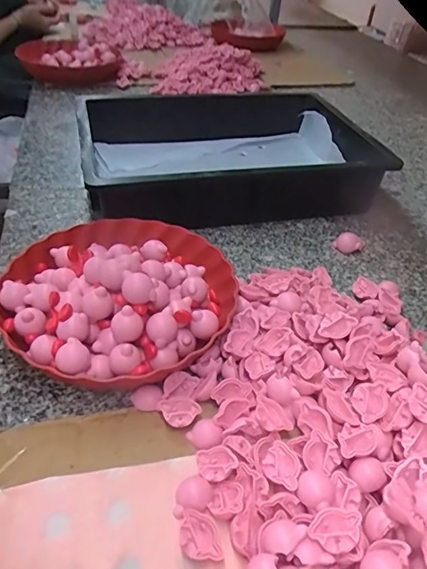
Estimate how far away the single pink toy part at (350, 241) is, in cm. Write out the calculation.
Edges: (341, 233), (360, 251)
Actual span ~ 3.6 cm
Apparent span = sqrt((360 - 341)**2 + (251 - 233)**2) = 26 px
Focal length ~ 450 px
Distance = focal length * actual span / apparent span = 450 * 3.6 / 26 = 62.3 cm
